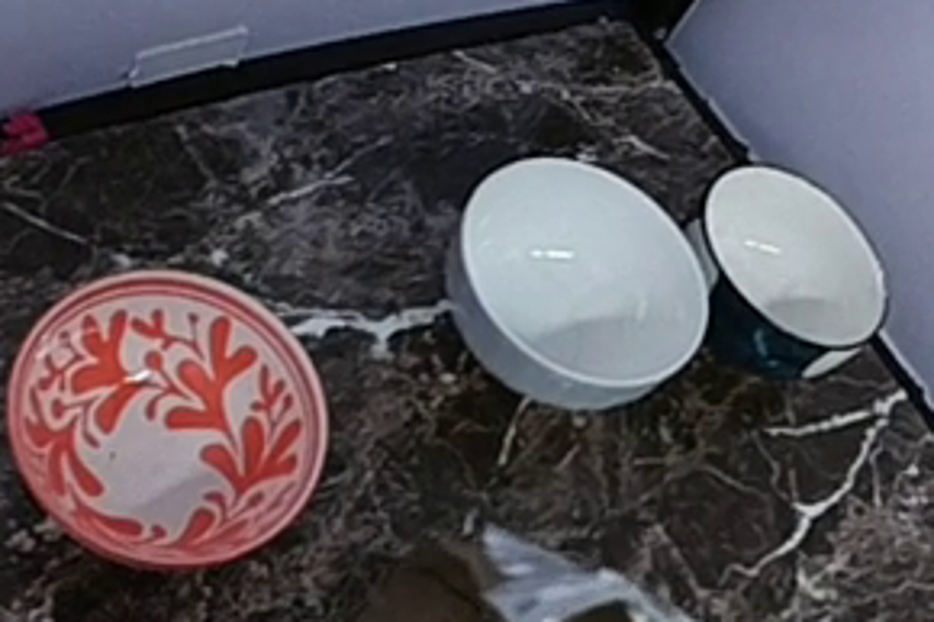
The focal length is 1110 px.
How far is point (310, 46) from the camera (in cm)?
57.5
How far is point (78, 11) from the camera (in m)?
0.442
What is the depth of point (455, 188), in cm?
54.9
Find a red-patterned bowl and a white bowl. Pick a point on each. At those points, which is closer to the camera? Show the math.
Red-patterned bowl: at (172, 430), depth ~ 40.4 cm
White bowl: at (571, 272), depth ~ 51.0 cm
Compare the depths: 40.4 < 51.0
Answer: red-patterned bowl
